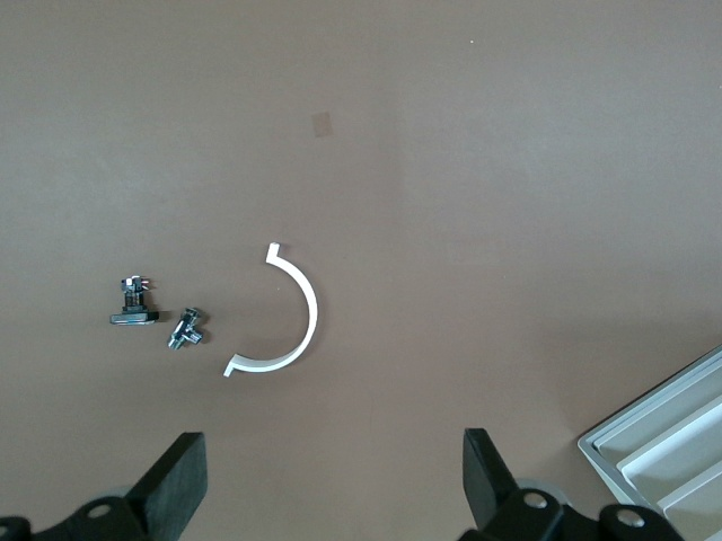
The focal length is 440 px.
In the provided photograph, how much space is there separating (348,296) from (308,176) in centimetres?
16.9

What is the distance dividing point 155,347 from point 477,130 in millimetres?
529

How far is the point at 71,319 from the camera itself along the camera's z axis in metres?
0.60

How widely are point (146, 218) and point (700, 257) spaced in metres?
0.75

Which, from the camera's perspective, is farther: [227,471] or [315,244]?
[227,471]

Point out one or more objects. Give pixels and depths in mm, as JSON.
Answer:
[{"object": "table", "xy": [335, 485], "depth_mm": 639}]

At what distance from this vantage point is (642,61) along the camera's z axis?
54.7cm

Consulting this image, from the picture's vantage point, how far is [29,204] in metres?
0.58

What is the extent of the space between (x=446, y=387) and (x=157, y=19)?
2.013 ft

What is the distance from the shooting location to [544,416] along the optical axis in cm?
62.0

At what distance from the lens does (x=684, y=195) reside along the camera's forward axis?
0.57 meters

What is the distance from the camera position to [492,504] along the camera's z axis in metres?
0.12

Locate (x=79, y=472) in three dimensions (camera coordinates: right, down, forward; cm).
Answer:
(-42.1, 29.2, 64.0)

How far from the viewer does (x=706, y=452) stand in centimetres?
51.0

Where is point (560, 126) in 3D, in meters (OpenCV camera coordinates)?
(0.252, -0.192, 0.561)

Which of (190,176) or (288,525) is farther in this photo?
(288,525)

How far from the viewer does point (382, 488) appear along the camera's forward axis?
640 millimetres

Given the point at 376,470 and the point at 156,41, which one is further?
the point at 376,470
